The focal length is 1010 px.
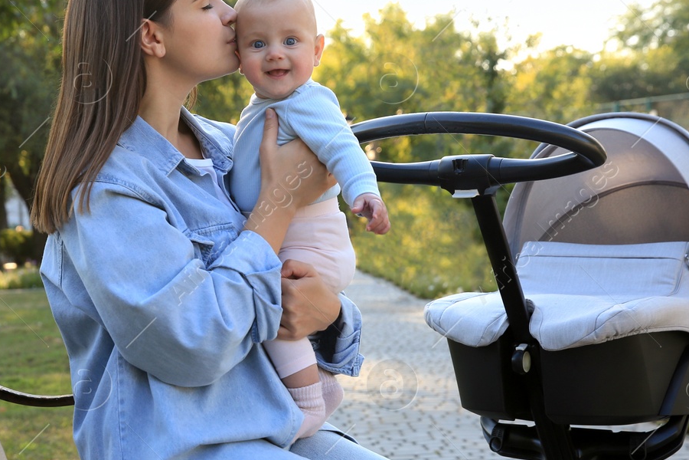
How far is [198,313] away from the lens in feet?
5.53

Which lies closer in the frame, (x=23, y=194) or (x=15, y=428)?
(x=15, y=428)

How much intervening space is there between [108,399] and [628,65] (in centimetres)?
5710

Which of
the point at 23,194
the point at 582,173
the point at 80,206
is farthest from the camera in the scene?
the point at 23,194

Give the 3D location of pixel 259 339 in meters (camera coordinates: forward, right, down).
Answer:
(1.84, -0.16, 0.20)

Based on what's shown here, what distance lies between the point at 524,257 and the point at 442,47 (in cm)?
1732

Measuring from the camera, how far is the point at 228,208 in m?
2.02

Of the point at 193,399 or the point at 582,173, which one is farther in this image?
the point at 582,173

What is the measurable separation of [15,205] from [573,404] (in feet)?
240

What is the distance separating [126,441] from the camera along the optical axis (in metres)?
1.77

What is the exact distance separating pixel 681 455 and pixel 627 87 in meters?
51.2

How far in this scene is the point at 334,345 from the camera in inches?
85.0

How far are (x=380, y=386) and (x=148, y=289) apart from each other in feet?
25.9

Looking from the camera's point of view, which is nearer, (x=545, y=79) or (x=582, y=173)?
(x=582, y=173)

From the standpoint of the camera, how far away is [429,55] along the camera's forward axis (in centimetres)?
1962

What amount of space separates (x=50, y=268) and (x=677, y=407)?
64.8 inches

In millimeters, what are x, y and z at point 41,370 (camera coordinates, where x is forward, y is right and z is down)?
(8521, -2622, 1221)

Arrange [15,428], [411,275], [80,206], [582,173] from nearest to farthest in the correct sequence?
[80,206]
[582,173]
[15,428]
[411,275]

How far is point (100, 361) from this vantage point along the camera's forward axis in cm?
184

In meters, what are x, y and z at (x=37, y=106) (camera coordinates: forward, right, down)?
(22.20, -6.93, -2.78)

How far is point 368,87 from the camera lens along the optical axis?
34499 millimetres

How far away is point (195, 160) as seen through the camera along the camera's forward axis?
6.59 feet

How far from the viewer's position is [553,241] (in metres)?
3.15
